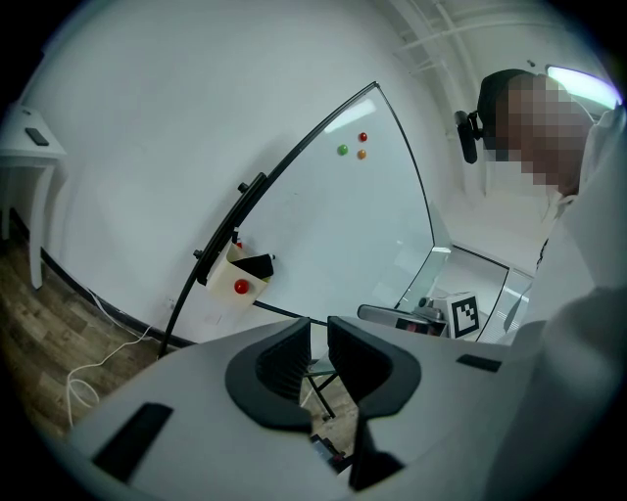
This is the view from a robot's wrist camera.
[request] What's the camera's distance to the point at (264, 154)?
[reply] Relative to the camera, the point at (264, 154) sits at a depth of 0.312 metres.
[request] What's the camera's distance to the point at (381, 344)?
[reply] Relative to the camera, the point at (381, 344) sits at a depth of 0.065 metres.
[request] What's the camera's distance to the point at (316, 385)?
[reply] Relative to the camera, the point at (316, 385) sits at a depth of 1.343 metres.
